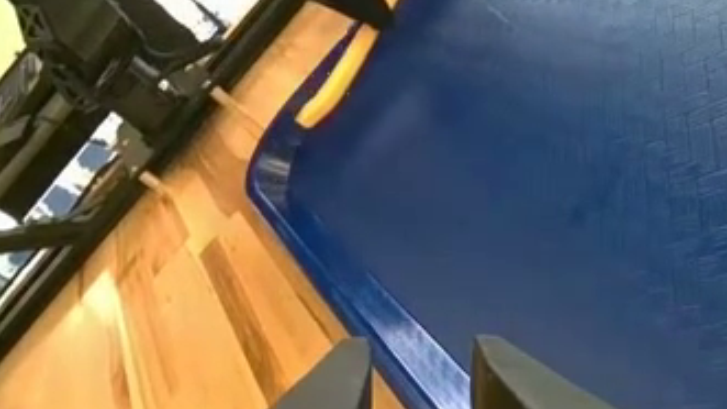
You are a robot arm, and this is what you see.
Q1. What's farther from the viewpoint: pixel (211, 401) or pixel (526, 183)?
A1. pixel (211, 401)

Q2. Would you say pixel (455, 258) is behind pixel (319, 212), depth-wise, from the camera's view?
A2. no

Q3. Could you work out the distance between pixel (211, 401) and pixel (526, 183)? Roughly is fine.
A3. 208 millimeters

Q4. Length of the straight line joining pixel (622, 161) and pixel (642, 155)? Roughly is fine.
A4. 8 millimeters

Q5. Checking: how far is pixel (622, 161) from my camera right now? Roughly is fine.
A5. 278 millimeters

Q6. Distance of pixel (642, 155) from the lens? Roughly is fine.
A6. 273 millimeters

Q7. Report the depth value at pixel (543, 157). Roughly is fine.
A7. 314 millimeters

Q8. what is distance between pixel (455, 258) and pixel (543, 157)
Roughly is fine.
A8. 59 millimeters

